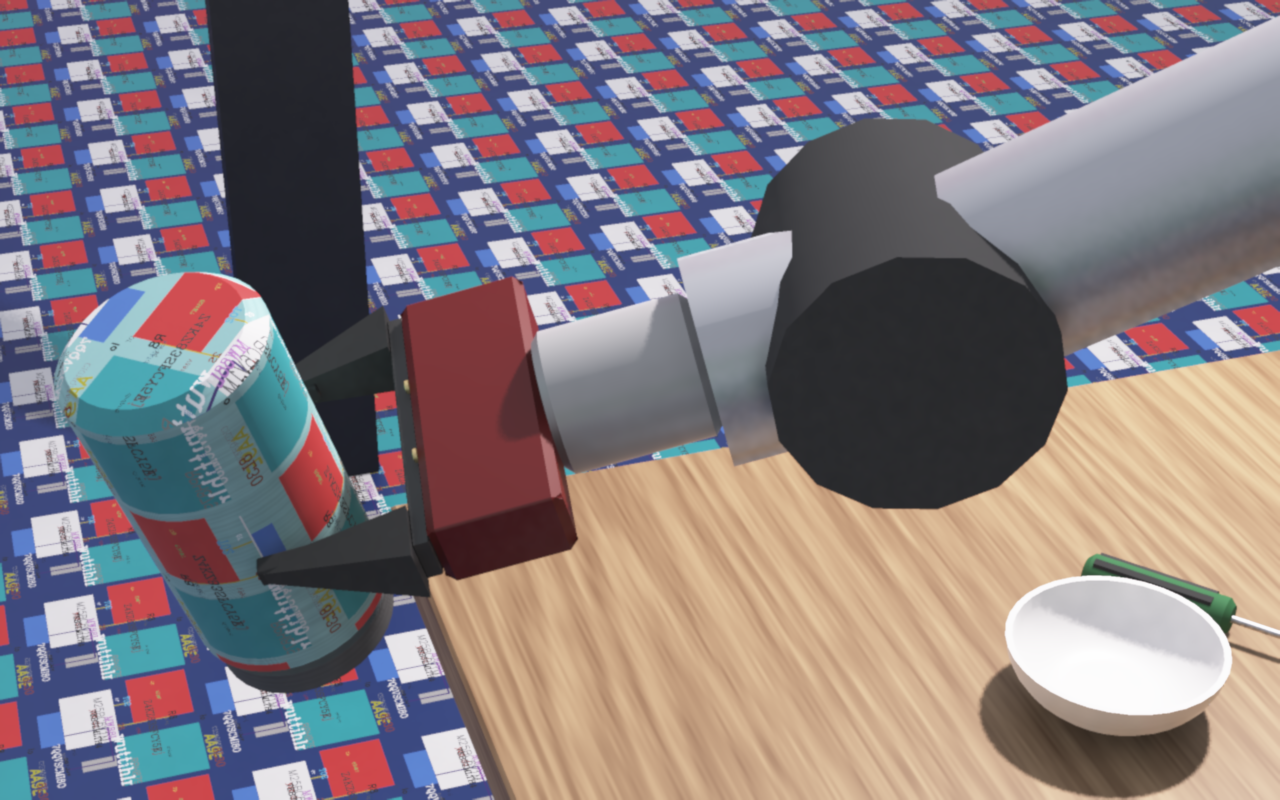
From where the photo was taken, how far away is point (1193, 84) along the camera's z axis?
26.26 inches

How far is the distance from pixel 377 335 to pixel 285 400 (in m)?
0.076

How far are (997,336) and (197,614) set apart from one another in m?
0.295

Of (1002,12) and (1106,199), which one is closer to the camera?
(1106,199)

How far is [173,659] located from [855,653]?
1.265 m

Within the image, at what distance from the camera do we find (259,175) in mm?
2190

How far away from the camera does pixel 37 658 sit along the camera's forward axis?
2132 mm

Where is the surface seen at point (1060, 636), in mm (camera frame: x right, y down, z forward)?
(202, 114, 1012)

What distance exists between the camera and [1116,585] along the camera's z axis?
1015 mm

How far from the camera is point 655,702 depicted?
98.3 centimetres

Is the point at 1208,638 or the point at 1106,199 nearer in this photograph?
the point at 1106,199

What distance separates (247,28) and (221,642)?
145.1cm

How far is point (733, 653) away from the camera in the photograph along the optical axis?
3.330ft

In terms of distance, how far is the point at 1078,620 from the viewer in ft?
3.335

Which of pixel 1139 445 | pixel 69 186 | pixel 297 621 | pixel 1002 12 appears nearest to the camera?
pixel 297 621

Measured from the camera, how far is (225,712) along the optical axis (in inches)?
81.26

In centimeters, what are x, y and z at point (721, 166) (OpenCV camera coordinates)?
(12.1, -34.7, 313.3)

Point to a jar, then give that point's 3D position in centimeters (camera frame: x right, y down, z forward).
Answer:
(220,471), at (-13.6, 2.3, 68.3)
